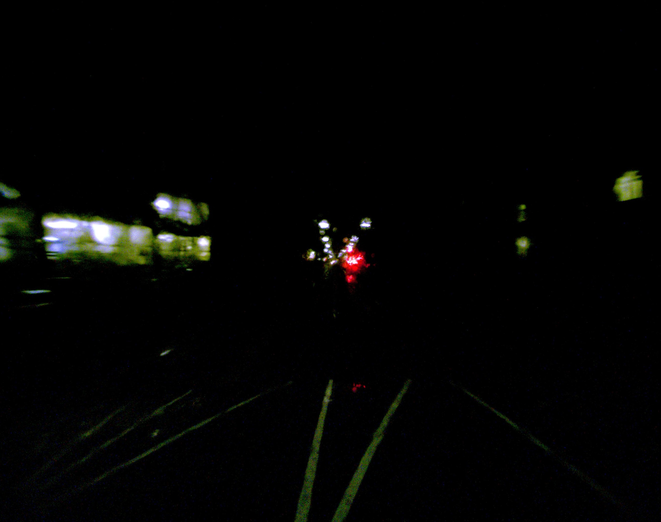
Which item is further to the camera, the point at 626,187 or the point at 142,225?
the point at 626,187

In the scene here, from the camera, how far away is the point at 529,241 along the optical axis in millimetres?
23240

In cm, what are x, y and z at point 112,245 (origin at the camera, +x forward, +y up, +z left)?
(1433, 109, 1354)

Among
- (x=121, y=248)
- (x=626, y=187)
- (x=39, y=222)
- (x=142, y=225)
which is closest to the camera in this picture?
(x=39, y=222)

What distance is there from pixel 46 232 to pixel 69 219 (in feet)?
7.58

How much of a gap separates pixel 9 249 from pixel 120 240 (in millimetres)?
4239

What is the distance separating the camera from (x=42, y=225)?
10.8 m

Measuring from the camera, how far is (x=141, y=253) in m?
16.2

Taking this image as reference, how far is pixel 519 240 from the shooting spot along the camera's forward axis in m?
24.7

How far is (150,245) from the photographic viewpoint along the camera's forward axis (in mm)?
16285

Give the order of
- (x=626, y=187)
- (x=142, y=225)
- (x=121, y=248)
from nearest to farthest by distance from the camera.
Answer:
1. (x=121, y=248)
2. (x=142, y=225)
3. (x=626, y=187)

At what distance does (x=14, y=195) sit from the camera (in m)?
10.1

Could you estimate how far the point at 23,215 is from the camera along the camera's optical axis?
11634 mm

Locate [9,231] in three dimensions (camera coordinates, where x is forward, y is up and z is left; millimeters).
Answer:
(11870, 1641, 16481)

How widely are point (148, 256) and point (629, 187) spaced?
108 ft

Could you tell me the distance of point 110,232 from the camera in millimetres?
17590

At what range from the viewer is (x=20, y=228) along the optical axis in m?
12.1

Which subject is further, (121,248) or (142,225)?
(142,225)

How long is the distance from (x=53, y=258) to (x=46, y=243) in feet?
6.71

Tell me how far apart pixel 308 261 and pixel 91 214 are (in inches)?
1742

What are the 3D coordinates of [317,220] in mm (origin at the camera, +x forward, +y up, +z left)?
(25427, 4715, 1544)

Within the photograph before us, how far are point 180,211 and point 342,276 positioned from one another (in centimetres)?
1647
